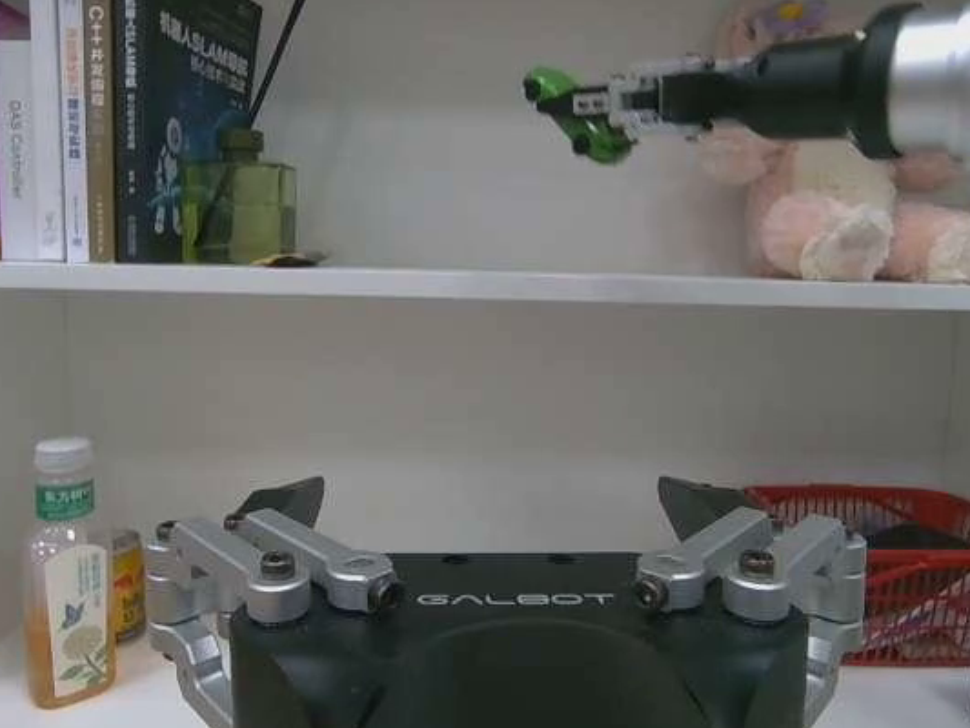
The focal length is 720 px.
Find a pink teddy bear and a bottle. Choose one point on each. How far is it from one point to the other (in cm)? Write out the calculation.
Pink teddy bear: pixel (827, 217), depth ≈ 55.8 cm
Bottle: pixel (66, 557), depth ≈ 54.3 cm
Gap across the image ≈ 64.3 cm
Depth gap = 55.8 - 54.3 = 1.5 cm
Straight-line distance = sqrt(gap across the image^2 + depth gap^2) = sqrt(64.3^2 + 1.5^2) = 64.3 cm
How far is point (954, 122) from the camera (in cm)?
28.7
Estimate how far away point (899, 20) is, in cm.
30.0
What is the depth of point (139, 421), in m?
0.76
